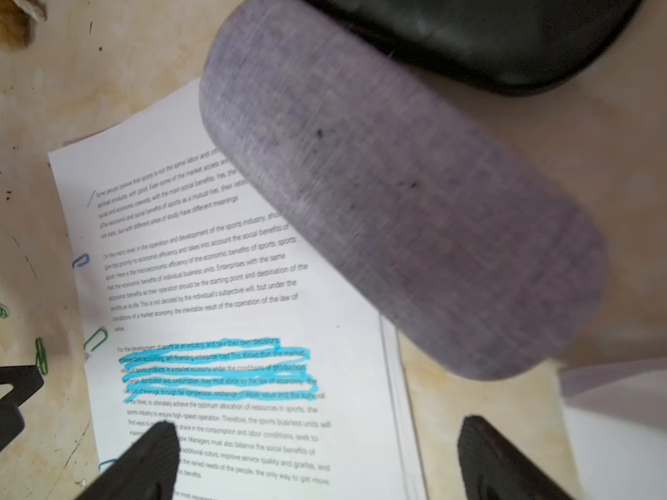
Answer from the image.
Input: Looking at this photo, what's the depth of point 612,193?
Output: It's about 11.6 centimeters away.
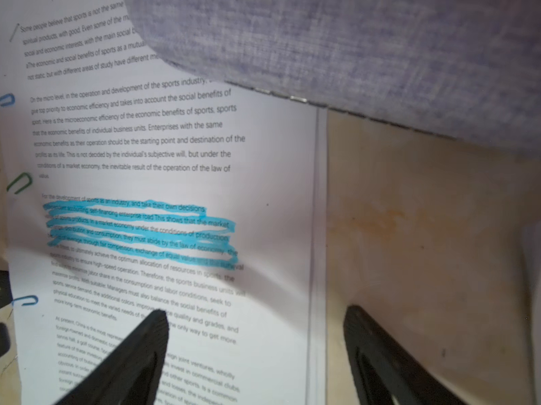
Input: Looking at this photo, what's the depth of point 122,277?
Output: It's about 13.6 centimeters away.
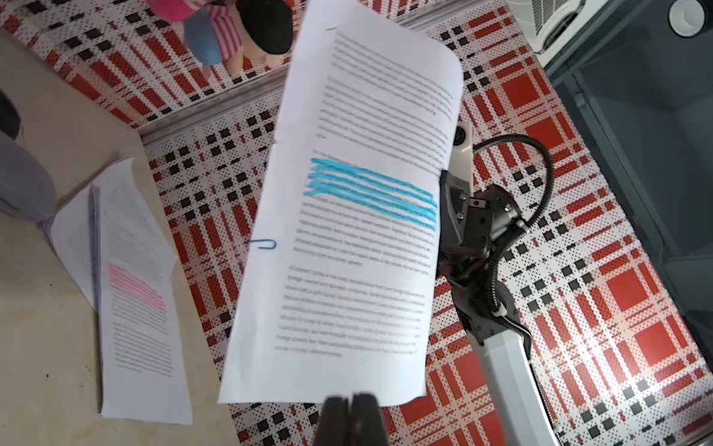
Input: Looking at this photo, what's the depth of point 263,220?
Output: It's about 27.5 centimeters away.
